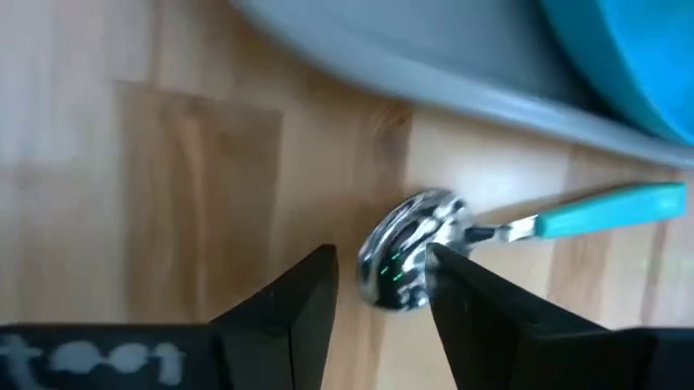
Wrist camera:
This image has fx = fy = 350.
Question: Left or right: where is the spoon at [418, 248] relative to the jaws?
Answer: right

